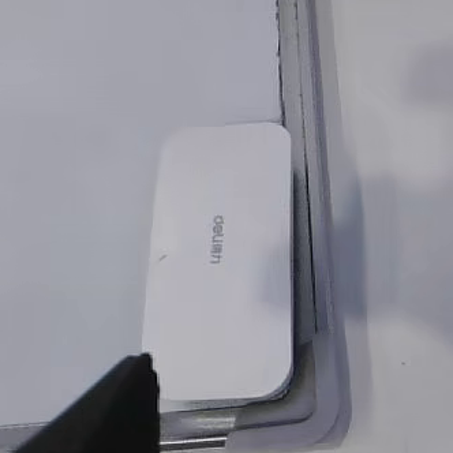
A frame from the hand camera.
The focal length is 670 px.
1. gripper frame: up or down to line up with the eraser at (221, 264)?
down
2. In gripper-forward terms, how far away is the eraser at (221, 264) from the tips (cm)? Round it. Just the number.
16
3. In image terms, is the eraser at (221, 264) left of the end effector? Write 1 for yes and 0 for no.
1
